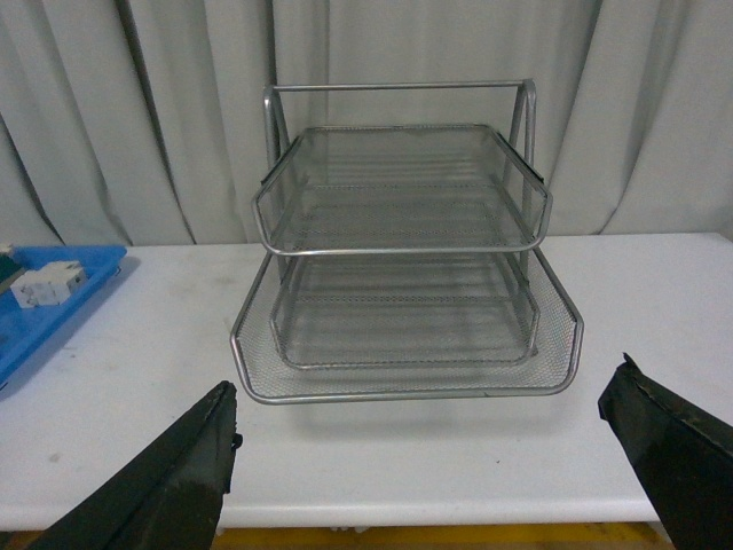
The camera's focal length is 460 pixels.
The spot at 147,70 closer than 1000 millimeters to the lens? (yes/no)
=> Yes.
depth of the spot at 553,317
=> The camera sees the spot at 553,317 at a depth of 375 millimeters.
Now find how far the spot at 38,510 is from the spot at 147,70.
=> The 3D distance between the spot at 147,70 and the spot at 38,510 comes to 508 millimeters.
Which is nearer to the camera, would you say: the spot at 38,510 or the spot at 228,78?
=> Out of the spot at 38,510 and the spot at 228,78, closest to the camera is the spot at 38,510.
